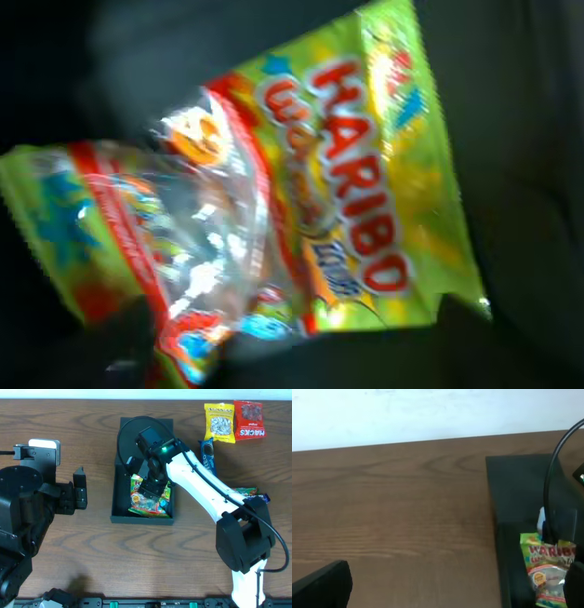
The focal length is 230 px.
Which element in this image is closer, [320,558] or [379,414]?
[320,558]

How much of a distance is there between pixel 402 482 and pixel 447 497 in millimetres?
135

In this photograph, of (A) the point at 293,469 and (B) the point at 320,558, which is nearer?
(B) the point at 320,558

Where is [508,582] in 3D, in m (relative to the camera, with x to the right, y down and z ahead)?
(0.130, 0.155, 0.425)

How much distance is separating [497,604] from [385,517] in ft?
1.053

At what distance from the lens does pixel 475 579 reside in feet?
1.578

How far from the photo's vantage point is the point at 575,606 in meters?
0.085

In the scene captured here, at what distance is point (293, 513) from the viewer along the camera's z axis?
2.040ft

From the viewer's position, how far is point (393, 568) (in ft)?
1.689

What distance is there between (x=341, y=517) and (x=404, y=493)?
0.165 meters

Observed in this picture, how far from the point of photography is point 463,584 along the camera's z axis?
1.572 feet

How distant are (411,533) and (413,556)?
56 millimetres

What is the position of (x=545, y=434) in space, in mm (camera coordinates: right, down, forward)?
(324, -192, 670)

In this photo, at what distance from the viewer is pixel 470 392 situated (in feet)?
1.999

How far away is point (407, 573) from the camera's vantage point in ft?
1.658

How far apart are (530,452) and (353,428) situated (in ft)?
1.727

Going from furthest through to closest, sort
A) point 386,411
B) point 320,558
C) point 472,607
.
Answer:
point 386,411, point 320,558, point 472,607

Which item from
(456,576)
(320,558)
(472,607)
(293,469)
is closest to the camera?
(472,607)

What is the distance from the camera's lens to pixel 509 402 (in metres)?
0.625

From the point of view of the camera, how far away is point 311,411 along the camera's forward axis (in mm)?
672

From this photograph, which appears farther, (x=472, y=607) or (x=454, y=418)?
(x=454, y=418)

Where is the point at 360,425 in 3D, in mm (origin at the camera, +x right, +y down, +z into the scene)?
(-230, -217, 707)

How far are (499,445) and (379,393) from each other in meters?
0.361
